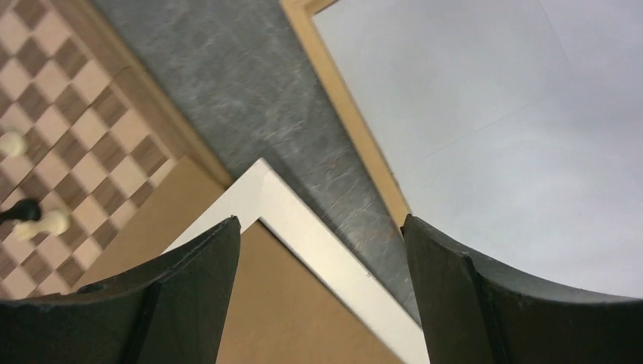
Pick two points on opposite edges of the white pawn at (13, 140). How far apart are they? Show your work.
Actual size ~ 2.5 cm
Edges: (13, 131), (13, 156)
Apparent size = 156 - 131 = 25 px
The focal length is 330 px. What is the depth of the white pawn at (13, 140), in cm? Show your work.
Distance = focal length * actual size / apparent size = 330 * 2.5 / 25 = 33.0 cm
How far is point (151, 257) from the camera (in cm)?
31.7
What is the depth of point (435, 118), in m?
0.28
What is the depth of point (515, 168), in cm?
27.4
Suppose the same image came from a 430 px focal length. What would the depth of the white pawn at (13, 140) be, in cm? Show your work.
Distance = focal length * actual size / apparent size = 430 * 2.5 / 25 = 43.0 cm
